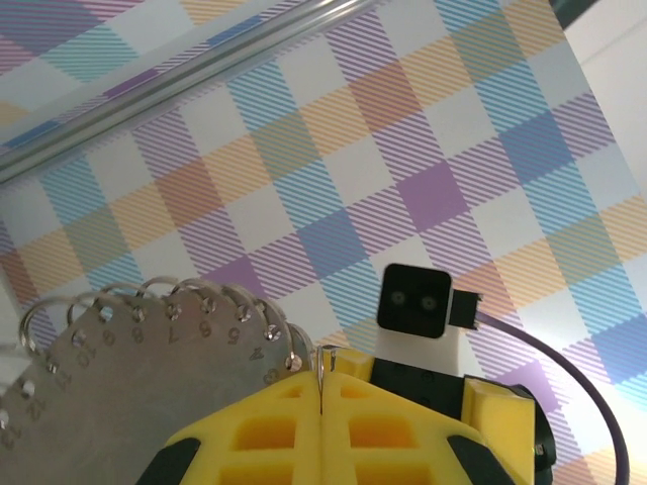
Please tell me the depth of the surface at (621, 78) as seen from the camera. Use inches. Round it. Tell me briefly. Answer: The z-distance from the camera to the surface at (621, 78) is 72 inches.
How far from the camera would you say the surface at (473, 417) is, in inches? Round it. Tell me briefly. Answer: Relative to the camera, the surface at (473, 417) sits at a depth of 6 inches.
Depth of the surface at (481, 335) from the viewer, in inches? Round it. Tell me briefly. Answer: From the lens, the surface at (481, 335) is about 25 inches away.
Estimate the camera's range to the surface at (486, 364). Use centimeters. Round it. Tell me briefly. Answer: The surface at (486, 364) appears at a camera distance of 63 centimeters.
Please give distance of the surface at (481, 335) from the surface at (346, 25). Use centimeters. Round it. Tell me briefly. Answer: Measured point to point, the surface at (481, 335) and the surface at (346, 25) are 54 centimeters apart.
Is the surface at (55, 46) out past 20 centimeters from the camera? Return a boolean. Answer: true
